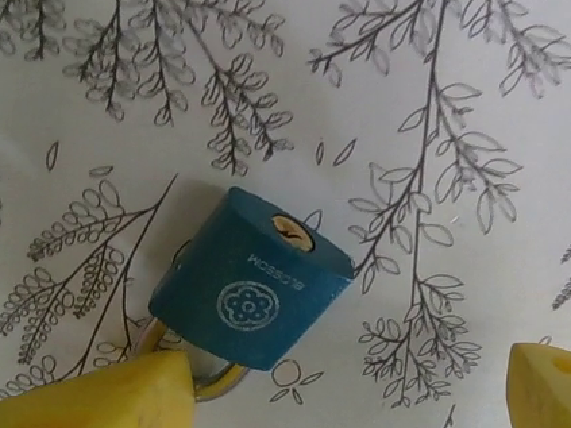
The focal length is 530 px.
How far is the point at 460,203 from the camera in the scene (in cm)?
9.6

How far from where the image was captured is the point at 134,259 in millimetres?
96

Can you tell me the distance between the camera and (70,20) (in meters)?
0.084

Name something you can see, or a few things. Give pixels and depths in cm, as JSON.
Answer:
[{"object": "small blue-teal padlock", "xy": [254, 295], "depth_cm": 8.6}, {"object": "metal shackle", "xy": [219, 376], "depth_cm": 10.3}]

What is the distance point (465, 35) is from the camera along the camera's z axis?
0.087 metres

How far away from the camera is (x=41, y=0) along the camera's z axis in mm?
83

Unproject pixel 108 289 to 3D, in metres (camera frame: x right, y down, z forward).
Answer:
(-0.031, 0.013, 0.098)

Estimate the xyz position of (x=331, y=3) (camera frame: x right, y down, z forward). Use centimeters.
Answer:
(0.8, -3.5, 8.5)

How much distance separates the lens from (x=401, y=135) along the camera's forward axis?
0.300 ft

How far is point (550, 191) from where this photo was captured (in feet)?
0.314

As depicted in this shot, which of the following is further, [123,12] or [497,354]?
[497,354]

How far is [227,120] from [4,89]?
35 mm

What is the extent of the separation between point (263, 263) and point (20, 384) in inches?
2.10

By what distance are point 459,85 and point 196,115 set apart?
0.046 metres

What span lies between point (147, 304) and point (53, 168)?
0.094ft

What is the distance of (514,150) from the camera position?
9.3 centimetres
